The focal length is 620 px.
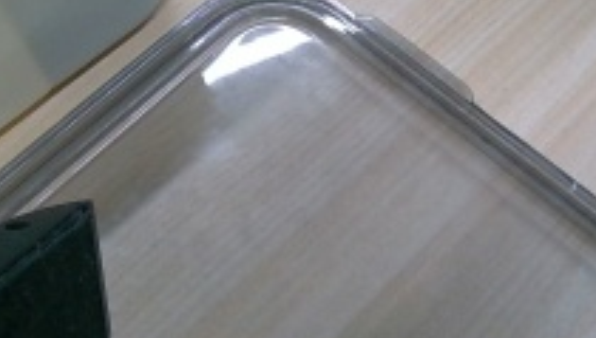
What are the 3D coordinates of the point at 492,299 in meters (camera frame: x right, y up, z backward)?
(0.053, -0.035, -0.160)

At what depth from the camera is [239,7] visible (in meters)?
0.196

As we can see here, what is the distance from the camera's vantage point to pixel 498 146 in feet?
0.587

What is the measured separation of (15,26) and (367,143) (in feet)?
0.302

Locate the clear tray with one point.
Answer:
[359,311]

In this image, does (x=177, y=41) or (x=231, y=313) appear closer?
(x=231, y=313)

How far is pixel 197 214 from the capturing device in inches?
6.66

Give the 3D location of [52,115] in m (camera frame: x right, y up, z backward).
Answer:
(-0.067, 0.014, -0.181)

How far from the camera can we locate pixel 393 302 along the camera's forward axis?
0.524 ft

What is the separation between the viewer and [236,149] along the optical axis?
177mm

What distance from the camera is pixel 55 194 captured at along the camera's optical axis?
0.561 ft

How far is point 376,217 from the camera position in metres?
0.170

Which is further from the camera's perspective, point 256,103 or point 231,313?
point 256,103

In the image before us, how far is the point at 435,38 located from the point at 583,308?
9.3 centimetres

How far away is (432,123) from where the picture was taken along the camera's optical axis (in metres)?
0.182

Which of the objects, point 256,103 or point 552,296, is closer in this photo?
point 552,296

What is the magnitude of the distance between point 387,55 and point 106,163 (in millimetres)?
88

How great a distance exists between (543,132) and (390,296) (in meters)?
0.071
